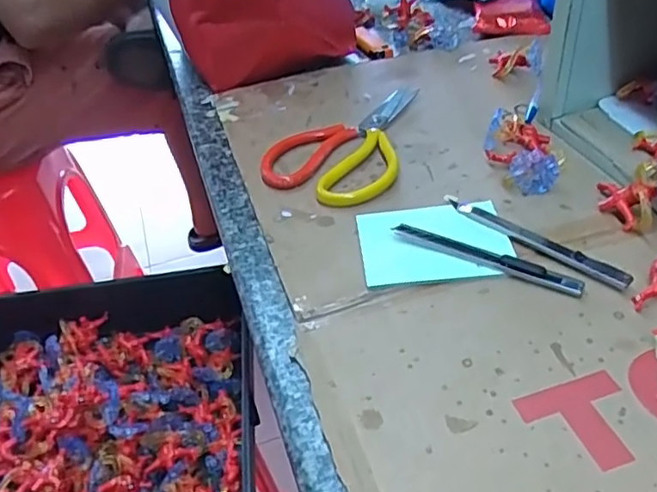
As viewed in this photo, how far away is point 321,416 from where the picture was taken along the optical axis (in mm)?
327

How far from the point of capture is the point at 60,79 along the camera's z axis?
1060 mm

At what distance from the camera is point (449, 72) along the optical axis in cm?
63.0

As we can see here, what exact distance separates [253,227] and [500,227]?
0.181 metres

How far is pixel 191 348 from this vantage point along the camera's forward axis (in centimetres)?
64.5

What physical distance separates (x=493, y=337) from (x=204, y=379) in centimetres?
37.2

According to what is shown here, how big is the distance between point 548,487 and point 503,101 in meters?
0.397

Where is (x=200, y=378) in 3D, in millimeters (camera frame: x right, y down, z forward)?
(-132, 137, 637)

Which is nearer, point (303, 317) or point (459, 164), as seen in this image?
point (303, 317)

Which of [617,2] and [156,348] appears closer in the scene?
[617,2]

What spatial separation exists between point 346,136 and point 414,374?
10.25 inches

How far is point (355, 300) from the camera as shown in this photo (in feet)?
1.252

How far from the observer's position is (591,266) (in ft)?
1.257

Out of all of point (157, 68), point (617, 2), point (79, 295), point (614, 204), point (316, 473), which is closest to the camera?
point (316, 473)

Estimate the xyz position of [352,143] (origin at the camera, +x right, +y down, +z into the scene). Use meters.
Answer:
(0.021, -0.090, 0.533)

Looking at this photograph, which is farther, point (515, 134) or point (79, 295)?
point (79, 295)

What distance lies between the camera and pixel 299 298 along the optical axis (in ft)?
1.272

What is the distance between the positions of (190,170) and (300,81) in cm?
70.3

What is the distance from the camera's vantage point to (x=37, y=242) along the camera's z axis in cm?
113.7

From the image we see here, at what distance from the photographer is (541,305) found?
0.366 meters

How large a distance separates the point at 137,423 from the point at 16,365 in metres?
0.173

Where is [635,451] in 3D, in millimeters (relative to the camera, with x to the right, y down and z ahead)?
(149, 99, 294)

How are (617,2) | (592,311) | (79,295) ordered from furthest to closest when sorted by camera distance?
1. (79,295)
2. (617,2)
3. (592,311)
